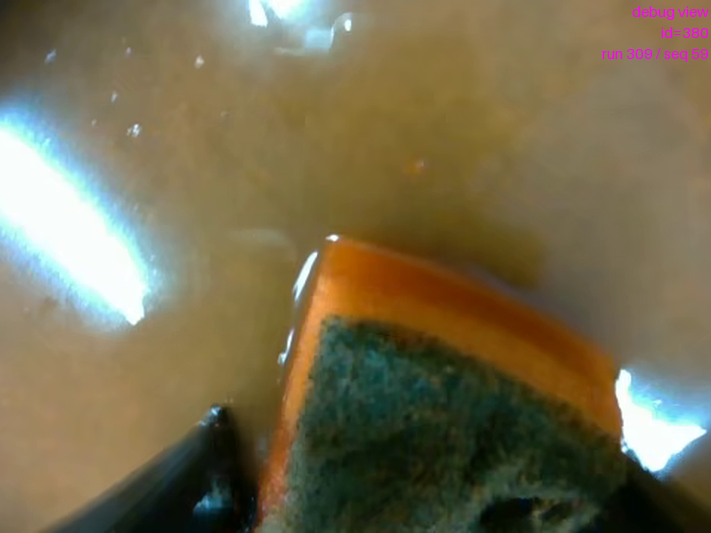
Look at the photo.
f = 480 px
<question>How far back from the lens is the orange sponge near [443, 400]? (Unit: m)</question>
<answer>~0.064 m</answer>
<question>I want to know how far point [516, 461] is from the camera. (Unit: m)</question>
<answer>~0.065 m</answer>
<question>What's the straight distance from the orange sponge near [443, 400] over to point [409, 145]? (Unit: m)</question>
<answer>~0.040 m</answer>
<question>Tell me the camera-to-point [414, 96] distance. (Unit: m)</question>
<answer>~0.075 m</answer>
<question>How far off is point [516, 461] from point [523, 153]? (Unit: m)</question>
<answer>~0.048 m</answer>
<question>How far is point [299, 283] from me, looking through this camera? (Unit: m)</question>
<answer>~0.085 m</answer>
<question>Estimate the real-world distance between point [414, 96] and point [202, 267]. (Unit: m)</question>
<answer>~0.045 m</answer>
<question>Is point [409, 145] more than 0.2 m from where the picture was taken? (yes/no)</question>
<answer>no</answer>
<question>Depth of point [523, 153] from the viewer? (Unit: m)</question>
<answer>~0.077 m</answer>
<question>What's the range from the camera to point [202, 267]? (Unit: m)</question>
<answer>~0.085 m</answer>
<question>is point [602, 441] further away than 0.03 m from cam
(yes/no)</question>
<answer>yes</answer>
